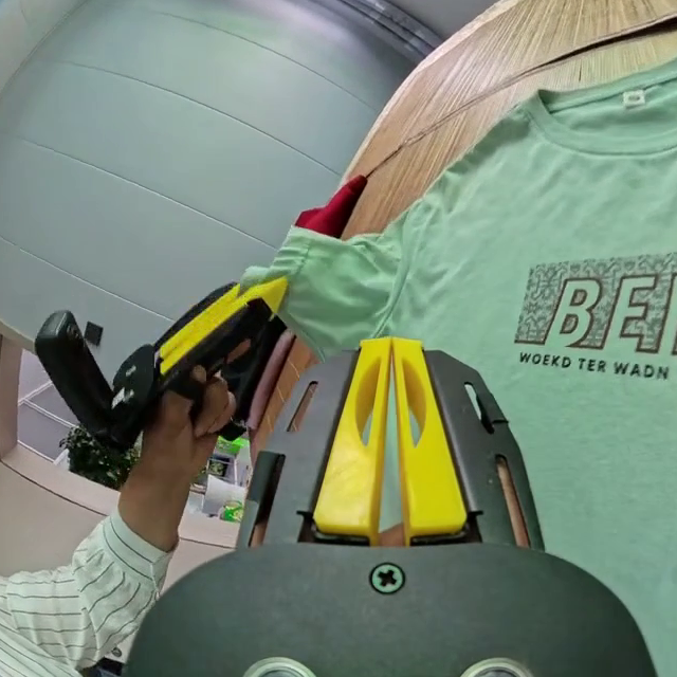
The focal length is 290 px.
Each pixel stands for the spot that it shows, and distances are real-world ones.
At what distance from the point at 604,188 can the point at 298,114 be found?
207.2cm

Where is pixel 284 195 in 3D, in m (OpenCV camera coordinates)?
(-0.362, -0.879, 1.719)

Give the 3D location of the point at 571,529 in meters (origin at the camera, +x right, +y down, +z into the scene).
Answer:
(0.121, 0.104, 0.103)

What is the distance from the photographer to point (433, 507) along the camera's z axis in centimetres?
5.8

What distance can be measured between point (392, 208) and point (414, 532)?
53.7 cm

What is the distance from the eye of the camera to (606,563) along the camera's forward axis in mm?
77

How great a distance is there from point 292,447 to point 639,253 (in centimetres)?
21.9

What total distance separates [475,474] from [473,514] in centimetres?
1.0

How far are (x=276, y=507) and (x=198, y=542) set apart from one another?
2.645 metres

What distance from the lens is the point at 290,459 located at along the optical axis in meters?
0.074

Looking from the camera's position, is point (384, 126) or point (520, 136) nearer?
point (520, 136)

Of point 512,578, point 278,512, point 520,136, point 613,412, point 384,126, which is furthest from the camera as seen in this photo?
point 384,126

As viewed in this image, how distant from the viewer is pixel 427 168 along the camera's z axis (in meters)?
0.439

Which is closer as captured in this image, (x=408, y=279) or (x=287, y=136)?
(x=408, y=279)

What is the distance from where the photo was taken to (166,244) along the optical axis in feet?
5.064

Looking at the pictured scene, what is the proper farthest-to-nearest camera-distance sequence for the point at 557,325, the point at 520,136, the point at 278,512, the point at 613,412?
the point at 520,136
the point at 557,325
the point at 613,412
the point at 278,512

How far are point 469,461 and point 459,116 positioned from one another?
1.878ft

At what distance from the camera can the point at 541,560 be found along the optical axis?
0.121ft

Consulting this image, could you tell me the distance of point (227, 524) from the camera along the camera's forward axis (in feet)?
7.541

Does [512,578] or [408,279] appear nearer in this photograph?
[512,578]

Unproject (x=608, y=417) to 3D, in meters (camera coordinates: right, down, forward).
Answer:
(0.144, 0.042, 0.111)

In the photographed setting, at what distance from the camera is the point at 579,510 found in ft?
0.345

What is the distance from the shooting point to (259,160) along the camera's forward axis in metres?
1.629
